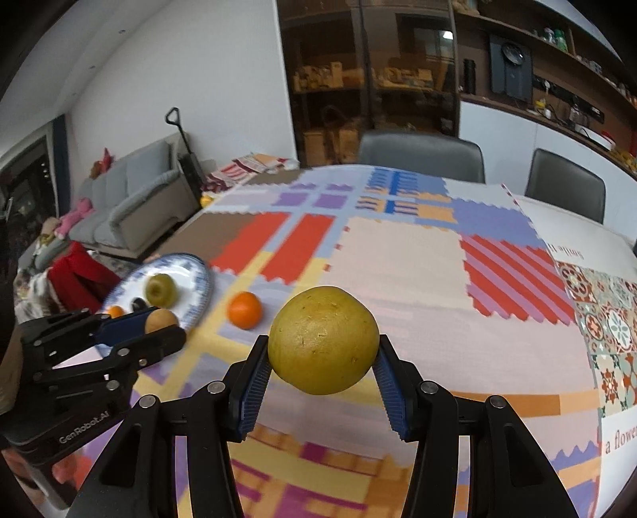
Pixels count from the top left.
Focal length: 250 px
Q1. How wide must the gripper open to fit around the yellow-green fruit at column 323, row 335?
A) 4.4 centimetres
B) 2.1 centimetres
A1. A

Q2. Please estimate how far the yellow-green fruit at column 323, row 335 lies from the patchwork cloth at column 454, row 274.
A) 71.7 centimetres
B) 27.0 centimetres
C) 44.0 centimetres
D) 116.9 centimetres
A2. B

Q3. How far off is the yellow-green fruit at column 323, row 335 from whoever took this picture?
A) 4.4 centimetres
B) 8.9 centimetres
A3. B

